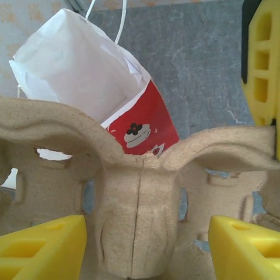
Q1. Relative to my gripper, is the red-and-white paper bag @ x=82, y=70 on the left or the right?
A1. left

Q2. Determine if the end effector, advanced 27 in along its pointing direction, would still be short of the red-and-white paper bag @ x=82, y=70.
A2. No.

